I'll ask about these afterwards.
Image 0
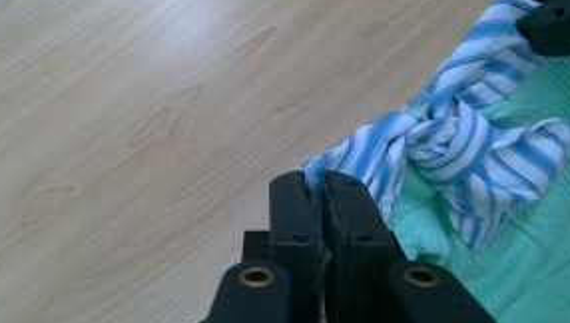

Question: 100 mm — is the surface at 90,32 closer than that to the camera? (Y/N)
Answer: N

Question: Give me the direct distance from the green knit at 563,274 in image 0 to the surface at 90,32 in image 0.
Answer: About 318 mm

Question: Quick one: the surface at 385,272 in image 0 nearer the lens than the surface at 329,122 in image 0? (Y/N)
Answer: Y

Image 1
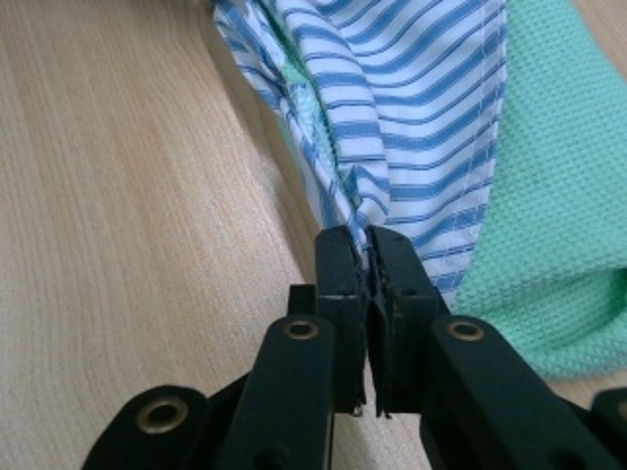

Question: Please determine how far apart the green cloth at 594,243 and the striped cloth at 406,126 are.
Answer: About 68 mm

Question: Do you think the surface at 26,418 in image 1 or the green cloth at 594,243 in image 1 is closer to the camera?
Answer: The surface at 26,418 in image 1

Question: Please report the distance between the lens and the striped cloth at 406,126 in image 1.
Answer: About 136 mm

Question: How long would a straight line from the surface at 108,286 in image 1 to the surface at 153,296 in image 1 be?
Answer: About 13 mm

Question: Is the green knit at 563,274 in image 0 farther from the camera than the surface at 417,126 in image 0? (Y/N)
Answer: Y

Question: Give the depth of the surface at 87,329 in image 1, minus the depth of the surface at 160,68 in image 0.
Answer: -169 mm

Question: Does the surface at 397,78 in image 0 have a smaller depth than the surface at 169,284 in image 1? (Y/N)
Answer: N

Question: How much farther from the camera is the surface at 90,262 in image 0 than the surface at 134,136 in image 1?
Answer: 74 mm

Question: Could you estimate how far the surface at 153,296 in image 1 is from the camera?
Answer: About 120 mm

